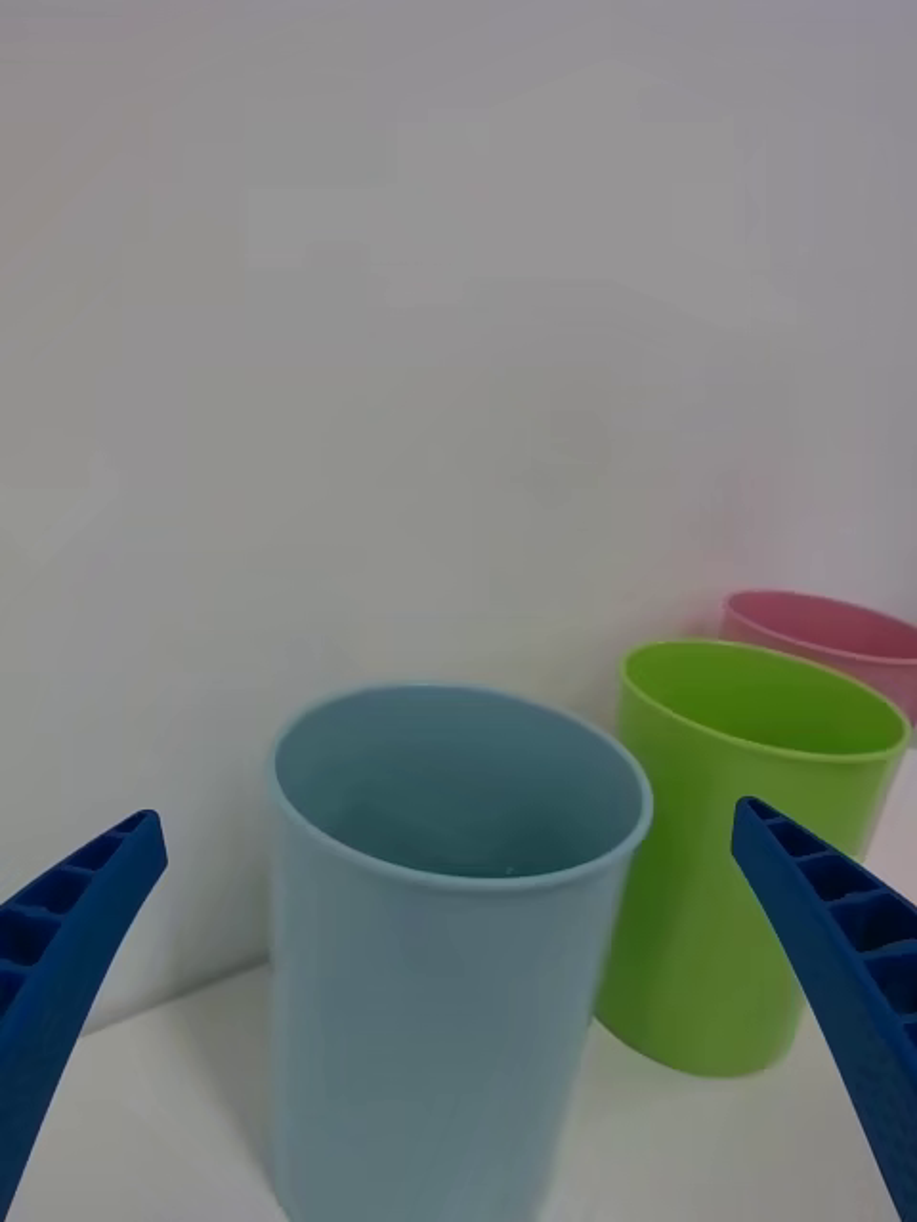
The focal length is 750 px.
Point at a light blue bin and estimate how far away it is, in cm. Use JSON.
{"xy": [440, 955], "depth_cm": 26.1}
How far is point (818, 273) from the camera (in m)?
0.605
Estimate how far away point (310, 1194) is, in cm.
32.9
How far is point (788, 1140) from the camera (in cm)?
40.8
